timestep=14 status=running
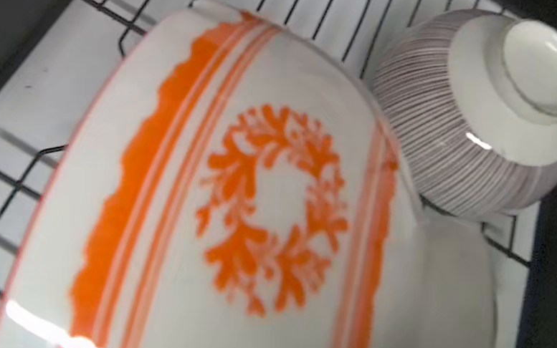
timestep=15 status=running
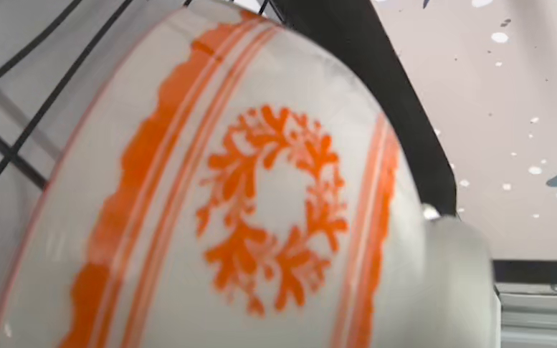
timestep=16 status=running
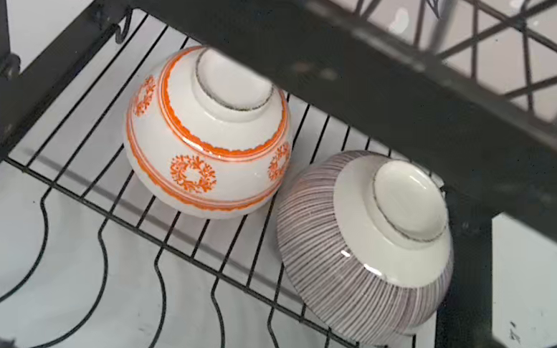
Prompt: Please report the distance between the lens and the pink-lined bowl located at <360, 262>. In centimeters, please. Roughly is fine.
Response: 27 cm

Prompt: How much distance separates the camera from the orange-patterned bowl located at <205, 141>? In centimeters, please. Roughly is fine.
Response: 27 cm

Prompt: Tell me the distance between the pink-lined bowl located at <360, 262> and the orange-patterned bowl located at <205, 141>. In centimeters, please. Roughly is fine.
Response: 10 cm

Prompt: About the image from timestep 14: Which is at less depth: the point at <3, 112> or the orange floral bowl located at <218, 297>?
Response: the orange floral bowl located at <218, 297>

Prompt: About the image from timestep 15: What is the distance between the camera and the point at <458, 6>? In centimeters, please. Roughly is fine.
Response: 39 cm

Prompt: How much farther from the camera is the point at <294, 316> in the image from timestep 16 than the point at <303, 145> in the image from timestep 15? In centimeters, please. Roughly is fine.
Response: 22 cm

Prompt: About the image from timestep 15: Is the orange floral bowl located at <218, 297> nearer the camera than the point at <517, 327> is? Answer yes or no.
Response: yes

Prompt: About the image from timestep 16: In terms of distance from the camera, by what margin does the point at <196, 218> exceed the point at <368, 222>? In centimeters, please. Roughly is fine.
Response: 4 cm

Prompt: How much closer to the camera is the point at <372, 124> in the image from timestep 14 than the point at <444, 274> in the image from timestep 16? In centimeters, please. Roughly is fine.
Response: 21 cm

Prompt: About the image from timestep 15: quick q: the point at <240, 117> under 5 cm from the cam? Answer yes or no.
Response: no

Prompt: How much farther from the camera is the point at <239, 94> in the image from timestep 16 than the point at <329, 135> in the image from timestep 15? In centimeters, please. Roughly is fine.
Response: 20 cm

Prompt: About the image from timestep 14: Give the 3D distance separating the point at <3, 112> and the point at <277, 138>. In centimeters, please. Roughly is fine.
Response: 21 cm

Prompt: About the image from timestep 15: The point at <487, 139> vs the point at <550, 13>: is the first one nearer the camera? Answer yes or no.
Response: no

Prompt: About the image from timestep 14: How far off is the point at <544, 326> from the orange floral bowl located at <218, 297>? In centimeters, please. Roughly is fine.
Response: 24 cm

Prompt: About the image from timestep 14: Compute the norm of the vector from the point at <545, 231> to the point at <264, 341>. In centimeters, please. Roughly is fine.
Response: 26 cm

